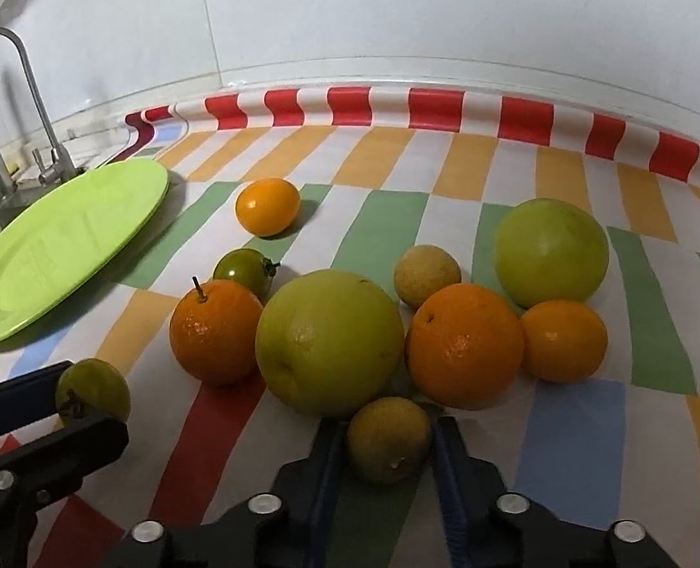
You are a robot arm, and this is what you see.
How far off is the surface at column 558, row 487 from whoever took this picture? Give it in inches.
4.1 in.
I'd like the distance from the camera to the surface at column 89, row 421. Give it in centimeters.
10.0 cm.
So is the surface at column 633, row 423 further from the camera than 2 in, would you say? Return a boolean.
True
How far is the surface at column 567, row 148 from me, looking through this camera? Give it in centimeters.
28.0 cm.
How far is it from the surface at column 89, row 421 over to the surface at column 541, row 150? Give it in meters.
0.334 m.
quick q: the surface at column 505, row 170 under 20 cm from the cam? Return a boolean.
False
